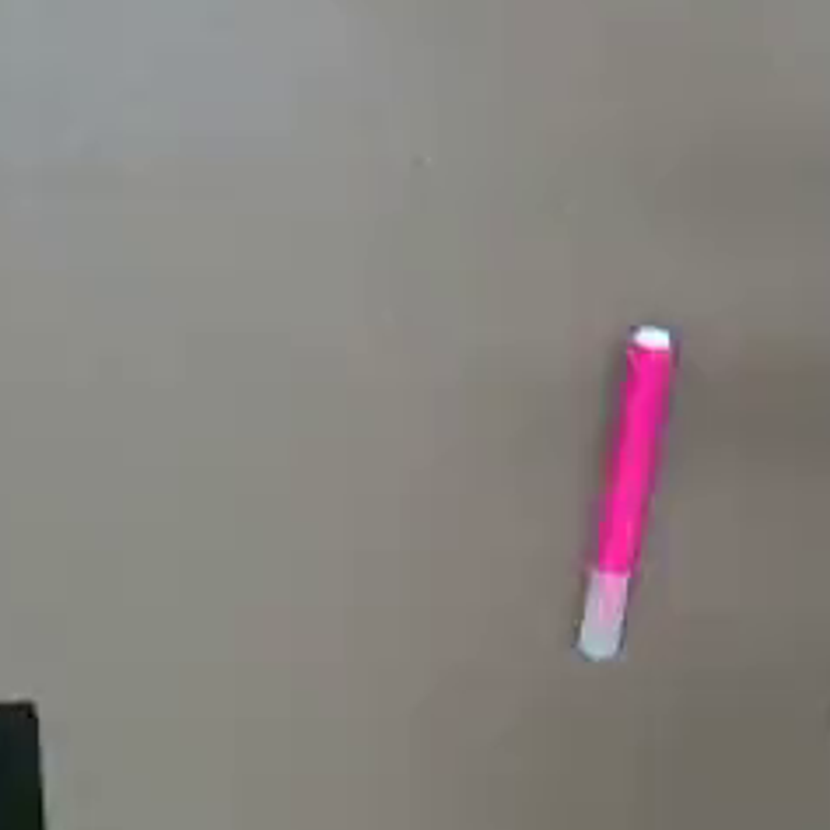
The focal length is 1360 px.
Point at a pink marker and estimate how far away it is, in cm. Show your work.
Pixel: (649, 358)
Edge pixels: (598, 661), (656, 326)
Size in the image = √((656 - 598)² + (661 - 326)²) = 340 px
Physical size ≈ 13.6 cm
Distance = focal length · physical size / size in the image = 1360 · 13.6 / 340 = 54.4 cm
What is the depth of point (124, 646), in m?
0.546
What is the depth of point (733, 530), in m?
0.542
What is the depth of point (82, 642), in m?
0.545
